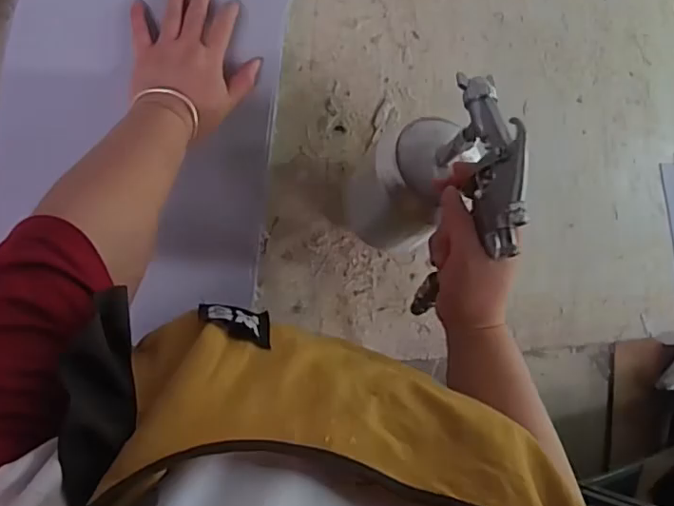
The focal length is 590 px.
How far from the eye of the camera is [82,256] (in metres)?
0.30

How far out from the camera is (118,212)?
14.78 inches

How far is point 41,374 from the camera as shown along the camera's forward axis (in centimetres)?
20.4

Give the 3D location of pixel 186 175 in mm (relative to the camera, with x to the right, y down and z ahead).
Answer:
(-130, -65, 490)

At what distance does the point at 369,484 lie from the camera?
0.25m

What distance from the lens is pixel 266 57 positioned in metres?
0.55

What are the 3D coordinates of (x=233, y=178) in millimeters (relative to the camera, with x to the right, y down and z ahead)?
(-92, -65, 511)

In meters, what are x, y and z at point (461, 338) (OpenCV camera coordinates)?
(0.095, 0.067, 0.441)

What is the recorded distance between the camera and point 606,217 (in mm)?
741

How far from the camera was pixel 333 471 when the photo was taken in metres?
0.24

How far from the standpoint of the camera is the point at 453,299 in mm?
434

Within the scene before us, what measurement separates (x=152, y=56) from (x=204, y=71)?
0.165 feet

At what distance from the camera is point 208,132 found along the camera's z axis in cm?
49.7
